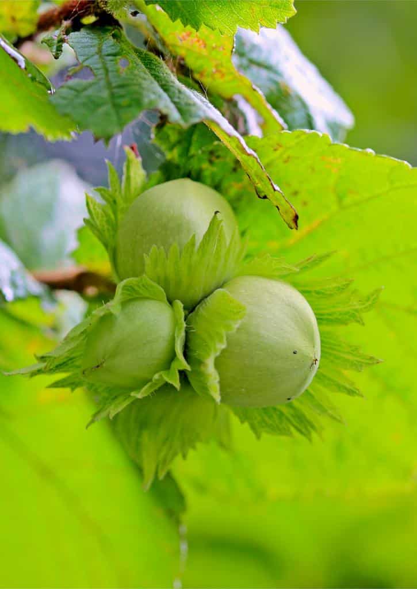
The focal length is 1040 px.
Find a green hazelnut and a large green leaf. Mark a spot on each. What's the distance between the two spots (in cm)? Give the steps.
Green hazelnut: at (268, 345), depth ≈ 14.9 cm
Large green leaf: at (144, 91), depth ≈ 14.3 cm
Offset across the image ≈ 3.9 cm
Depth offset = 14.9 - 14.3 = 0.6 cm
Distance = √(offset across the image² + depth offset²) = √(3.9² + 0.6²) = 3.9 cm
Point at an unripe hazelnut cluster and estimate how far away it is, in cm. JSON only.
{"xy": [151, 323], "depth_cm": 15.0}
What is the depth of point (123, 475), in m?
0.223
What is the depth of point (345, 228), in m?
0.186
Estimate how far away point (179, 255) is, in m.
0.155
